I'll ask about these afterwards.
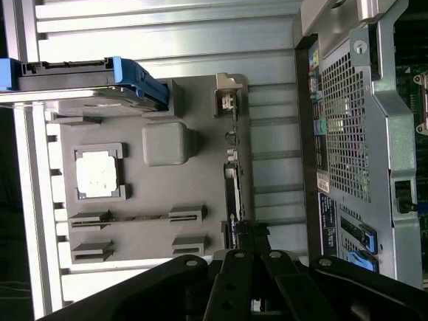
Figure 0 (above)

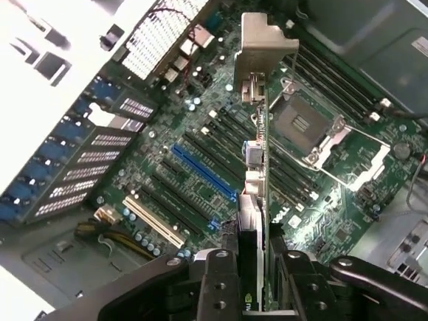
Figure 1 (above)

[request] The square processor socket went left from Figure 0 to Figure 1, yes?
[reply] no
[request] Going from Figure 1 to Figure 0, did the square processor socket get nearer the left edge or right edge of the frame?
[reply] left edge
